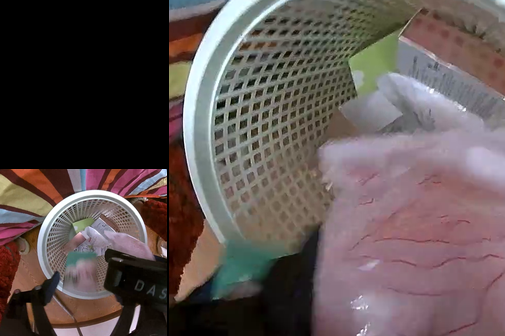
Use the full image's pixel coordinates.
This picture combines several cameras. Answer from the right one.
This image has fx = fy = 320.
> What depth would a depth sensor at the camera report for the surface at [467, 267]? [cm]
The camera is 7.4 centimetres from the surface at [467, 267].
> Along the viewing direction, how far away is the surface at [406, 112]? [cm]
Around 23.3 centimetres.
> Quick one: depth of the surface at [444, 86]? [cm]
I'd estimate 19.8 centimetres.
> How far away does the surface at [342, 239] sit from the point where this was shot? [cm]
It's 8.9 centimetres away.
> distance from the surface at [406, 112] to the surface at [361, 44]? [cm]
I'd say 8.5 centimetres.
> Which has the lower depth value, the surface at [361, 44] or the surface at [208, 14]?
Going with the surface at [208, 14].
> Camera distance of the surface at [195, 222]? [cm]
Close to 35.2 centimetres.
